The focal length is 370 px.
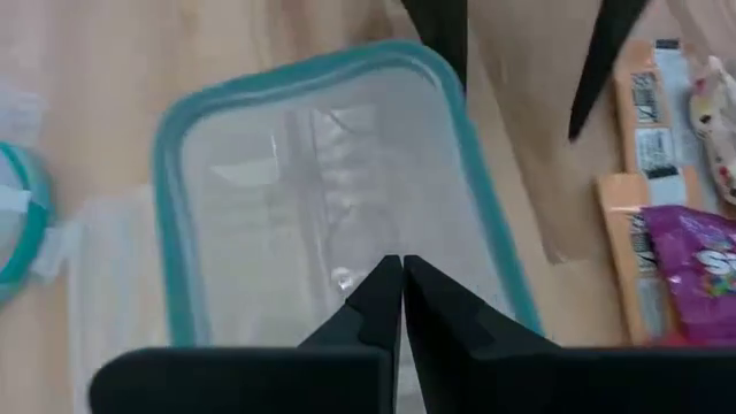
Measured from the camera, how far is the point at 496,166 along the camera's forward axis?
0.724 feet

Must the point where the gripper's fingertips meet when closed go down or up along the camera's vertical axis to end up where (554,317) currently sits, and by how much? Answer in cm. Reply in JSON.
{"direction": "down", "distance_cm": 3.8}

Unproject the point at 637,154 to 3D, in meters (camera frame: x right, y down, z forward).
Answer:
(0.152, -0.031, 0.210)

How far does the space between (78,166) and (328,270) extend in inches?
6.99

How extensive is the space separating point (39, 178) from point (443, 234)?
0.25m

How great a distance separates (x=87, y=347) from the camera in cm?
20.3

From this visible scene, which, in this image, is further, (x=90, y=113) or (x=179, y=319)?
(x=90, y=113)

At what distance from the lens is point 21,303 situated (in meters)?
0.21

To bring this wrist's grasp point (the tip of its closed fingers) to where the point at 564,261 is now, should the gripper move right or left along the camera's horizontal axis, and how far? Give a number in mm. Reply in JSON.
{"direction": "right", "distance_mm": 95}

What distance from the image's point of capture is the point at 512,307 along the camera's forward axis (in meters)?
0.19

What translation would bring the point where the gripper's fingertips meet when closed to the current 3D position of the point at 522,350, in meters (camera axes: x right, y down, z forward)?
(0.013, 0.003, -0.053)

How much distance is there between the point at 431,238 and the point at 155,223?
162 millimetres

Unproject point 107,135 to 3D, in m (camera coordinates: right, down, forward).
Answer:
(-0.172, -0.048, 0.241)

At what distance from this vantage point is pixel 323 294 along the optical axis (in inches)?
7.77

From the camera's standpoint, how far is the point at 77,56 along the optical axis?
0.26 meters

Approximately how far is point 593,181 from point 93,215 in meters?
0.30

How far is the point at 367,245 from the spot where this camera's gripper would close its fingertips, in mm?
94

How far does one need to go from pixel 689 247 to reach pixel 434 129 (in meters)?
0.14

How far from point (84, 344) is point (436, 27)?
253 millimetres

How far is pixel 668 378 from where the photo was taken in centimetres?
3.5

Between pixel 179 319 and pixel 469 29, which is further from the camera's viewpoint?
pixel 469 29

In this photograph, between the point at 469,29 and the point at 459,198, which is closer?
the point at 459,198

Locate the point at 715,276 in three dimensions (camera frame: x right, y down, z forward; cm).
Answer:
(15.9, 3.1, 17.0)

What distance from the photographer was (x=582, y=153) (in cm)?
21.9

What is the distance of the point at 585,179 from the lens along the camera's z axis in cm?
21.4
